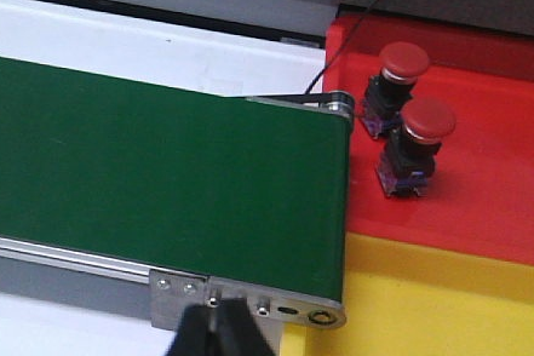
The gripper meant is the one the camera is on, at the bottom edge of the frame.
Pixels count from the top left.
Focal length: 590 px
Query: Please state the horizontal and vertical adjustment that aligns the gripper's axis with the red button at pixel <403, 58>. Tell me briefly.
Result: About 6 inches right and 0 inches up.
